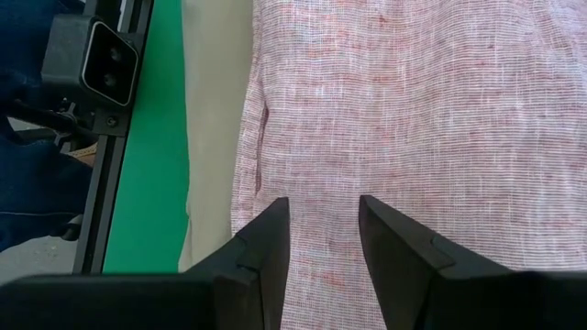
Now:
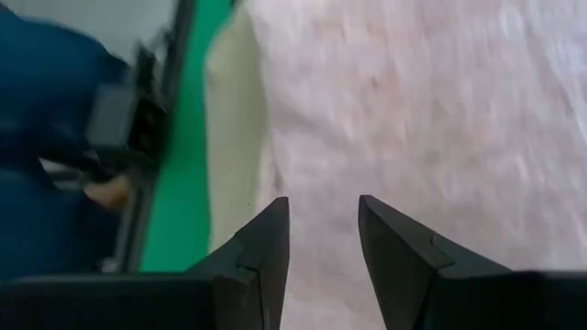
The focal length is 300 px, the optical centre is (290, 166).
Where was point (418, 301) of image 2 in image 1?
on the gripper
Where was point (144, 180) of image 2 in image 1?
[114, 128]
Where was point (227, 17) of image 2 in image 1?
out of view
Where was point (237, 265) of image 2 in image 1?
on the gripper
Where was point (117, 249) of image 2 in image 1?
[87, 206]
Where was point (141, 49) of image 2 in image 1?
out of view
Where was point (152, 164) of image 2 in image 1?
[121, 109]
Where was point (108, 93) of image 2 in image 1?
[61, 21]
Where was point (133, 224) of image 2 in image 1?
[103, 175]
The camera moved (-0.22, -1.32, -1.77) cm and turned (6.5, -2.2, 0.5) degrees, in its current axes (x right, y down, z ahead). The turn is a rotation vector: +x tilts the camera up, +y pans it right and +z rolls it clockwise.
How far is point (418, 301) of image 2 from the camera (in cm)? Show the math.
Match in image 1: it moves with the camera, so can't triangulate
Estimated depth ≈ 6.5 cm
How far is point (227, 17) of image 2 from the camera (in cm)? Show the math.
Match in image 1: out of view, so can't triangulate
Estimated depth ≈ 27.3 cm
